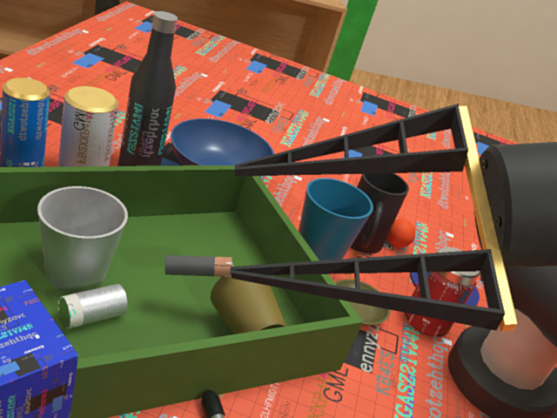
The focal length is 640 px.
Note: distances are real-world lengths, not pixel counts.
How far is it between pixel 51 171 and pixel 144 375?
0.960 feet

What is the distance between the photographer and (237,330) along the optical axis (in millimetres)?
661

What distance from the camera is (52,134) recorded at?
0.939m

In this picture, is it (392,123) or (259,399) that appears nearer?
(392,123)

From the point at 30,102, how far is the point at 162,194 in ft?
0.633

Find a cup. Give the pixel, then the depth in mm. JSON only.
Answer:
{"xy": [75, 252], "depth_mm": 645}

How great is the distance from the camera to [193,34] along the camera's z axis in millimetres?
1438

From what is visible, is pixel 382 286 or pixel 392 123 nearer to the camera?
pixel 392 123

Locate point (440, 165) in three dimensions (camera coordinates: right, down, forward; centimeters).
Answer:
(8.6, -2.3, 33.7)

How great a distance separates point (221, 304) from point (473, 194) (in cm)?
41.0

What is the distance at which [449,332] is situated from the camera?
813 millimetres

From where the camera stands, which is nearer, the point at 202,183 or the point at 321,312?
the point at 321,312

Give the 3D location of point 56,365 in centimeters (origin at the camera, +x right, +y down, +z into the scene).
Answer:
(-12.9, 9.1, 37.0)

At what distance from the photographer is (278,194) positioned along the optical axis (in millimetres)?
974

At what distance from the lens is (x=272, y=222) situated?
80.4 centimetres

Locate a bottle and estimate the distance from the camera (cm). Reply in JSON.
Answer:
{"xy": [150, 98], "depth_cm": 83.3}

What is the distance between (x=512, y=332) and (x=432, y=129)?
1.367 ft

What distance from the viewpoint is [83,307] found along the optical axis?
2.082 ft

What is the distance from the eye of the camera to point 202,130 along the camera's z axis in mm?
1009
